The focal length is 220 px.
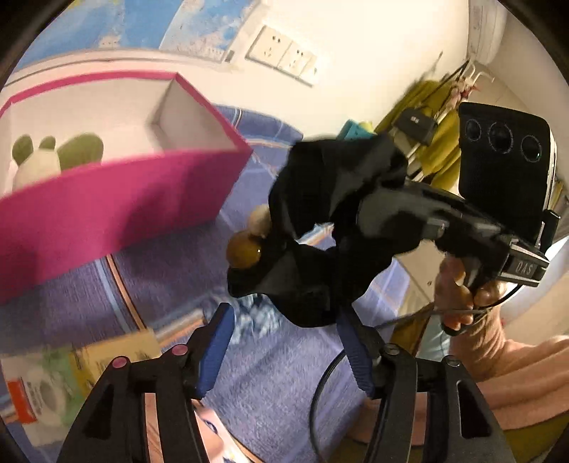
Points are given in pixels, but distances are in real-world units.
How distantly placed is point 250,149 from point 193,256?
0.12 metres

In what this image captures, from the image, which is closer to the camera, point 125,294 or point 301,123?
point 125,294

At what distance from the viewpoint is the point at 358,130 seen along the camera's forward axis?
0.74m

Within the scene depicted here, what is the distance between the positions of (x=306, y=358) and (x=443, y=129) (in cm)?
118.2

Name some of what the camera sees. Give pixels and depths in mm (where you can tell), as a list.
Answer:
- yellow box (131, 348): 111 mm
- small brown plush (245, 246)
- bedspread (277, 392): 167 mm

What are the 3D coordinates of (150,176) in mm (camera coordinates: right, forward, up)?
(-98, 132, 54)

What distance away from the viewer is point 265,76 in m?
0.37

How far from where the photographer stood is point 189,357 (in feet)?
0.23

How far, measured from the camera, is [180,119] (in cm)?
25.1

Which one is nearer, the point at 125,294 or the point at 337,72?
the point at 125,294

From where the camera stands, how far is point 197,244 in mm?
224

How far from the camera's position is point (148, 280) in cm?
17.0

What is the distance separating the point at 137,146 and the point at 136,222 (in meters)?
0.18

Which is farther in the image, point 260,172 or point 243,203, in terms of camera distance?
point 260,172

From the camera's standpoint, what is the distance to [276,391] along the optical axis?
0.547ft

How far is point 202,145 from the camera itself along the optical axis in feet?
0.77

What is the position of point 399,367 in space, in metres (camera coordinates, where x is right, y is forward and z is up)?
(0.040, 0.061, -0.041)
